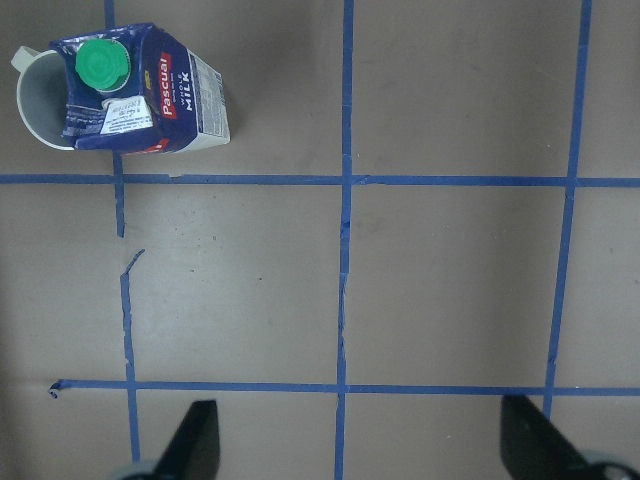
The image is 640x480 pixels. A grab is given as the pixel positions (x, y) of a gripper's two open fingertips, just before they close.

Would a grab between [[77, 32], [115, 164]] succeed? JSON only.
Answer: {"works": true}

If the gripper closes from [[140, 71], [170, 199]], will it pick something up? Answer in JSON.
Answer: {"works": false, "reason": "finger_hits_object"}

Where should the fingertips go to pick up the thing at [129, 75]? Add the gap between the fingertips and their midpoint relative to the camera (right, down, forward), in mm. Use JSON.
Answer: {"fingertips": [[86, 31], [121, 163]], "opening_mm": 90, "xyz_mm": [-152, -95, 317]}

